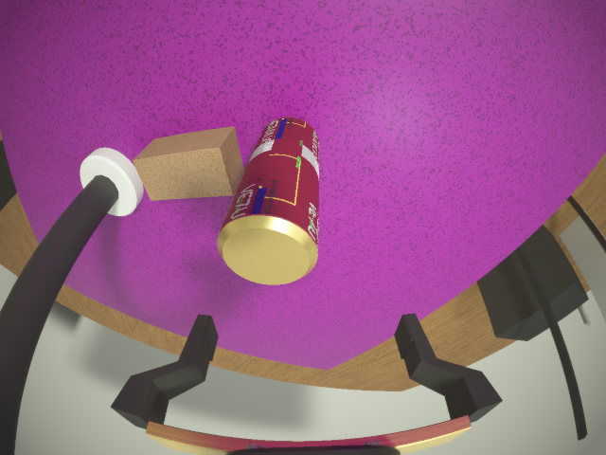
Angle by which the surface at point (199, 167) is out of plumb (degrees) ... 90 deg
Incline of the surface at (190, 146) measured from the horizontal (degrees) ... 89 deg
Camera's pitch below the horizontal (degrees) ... 46 deg
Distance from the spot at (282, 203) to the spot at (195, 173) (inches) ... 4.6 inches
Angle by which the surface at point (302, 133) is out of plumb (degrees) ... 0 deg
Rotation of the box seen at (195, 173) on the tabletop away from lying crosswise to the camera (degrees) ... 4 deg
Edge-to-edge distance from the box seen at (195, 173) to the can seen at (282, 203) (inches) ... 0.8 inches
